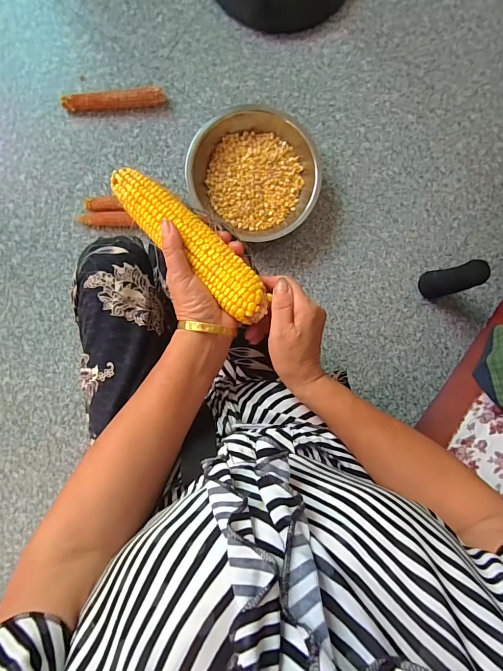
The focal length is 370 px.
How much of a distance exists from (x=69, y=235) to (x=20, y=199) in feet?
0.44

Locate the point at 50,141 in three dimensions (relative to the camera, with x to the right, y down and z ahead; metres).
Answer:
(-0.451, -0.436, 0.837)

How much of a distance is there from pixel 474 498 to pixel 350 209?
70.7cm

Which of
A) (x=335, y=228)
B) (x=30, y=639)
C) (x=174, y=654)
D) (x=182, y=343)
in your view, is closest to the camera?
(x=174, y=654)

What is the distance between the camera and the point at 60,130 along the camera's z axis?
84.0cm

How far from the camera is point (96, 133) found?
84.2 centimetres

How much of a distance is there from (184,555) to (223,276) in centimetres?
22.9

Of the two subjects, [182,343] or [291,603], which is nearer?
[291,603]

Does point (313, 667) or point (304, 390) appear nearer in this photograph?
point (313, 667)

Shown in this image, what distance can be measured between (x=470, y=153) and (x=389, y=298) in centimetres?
40.5

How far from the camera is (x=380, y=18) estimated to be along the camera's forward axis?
88.1cm

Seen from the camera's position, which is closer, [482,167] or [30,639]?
[30,639]

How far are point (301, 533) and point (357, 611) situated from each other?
40mm

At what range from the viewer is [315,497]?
0.760 ft

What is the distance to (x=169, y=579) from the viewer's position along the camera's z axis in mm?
193

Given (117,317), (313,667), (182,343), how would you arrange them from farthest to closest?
(117,317) → (182,343) → (313,667)

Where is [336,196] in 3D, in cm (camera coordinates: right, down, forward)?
(20.0, -32.6, 87.6)

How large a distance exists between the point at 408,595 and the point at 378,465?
0.18 metres

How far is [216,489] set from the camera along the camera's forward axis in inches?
8.68

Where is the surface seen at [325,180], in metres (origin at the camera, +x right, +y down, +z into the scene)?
(0.173, -0.363, 0.874)

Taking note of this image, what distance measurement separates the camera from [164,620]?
0.18 m

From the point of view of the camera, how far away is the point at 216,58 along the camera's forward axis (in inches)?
33.80

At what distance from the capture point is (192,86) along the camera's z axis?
2.797 feet
